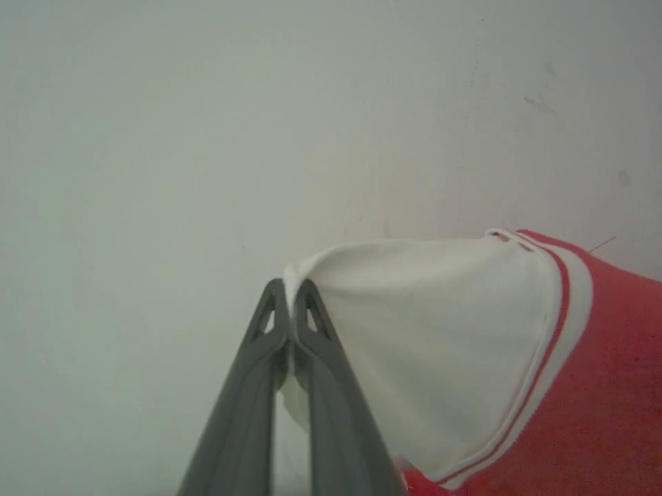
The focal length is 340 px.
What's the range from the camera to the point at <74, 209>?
23.8 cm, roughly.
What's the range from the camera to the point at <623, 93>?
24.6 cm, roughly.
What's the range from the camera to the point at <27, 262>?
24.9 cm, roughly.
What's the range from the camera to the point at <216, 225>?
25.4 cm, roughly.
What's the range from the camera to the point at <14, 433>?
31.6 cm, roughly.
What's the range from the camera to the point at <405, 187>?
25.7 cm, roughly.
